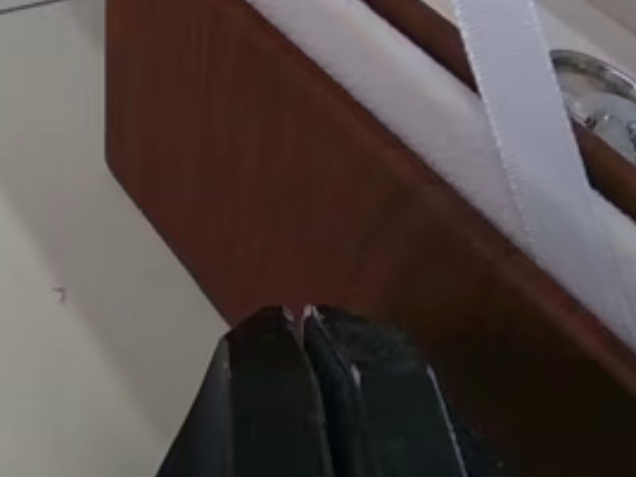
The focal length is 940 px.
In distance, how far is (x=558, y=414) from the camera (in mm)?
90

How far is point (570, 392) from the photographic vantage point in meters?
0.088

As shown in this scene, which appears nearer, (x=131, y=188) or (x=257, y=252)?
(x=257, y=252)

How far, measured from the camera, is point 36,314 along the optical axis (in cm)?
14.4

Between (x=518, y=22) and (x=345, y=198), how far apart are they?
0.031m

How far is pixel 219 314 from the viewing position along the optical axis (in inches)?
5.86

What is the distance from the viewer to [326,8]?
10.5 cm

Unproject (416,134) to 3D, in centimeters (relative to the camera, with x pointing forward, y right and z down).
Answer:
(9.7, 1.0, -1.1)

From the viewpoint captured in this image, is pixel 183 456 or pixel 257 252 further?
pixel 257 252

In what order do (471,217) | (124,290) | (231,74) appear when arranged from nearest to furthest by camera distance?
(471,217) < (231,74) < (124,290)

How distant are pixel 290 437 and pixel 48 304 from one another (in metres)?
0.085

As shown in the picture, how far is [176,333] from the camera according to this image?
145 millimetres

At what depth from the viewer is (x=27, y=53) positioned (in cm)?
18.9

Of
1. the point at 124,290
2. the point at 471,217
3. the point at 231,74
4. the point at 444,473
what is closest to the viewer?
the point at 444,473

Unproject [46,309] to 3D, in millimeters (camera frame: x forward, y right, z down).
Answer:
(145, -43, 11)

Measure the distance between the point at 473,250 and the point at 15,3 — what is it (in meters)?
0.143

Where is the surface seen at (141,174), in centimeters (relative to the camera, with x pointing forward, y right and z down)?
(15.3, -2.9, -1.1)

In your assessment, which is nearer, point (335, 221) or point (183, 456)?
point (183, 456)

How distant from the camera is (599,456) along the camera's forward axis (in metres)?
0.087

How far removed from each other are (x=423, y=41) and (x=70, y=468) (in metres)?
0.074

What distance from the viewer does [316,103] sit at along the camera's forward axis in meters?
0.107

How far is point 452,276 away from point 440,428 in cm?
2.4
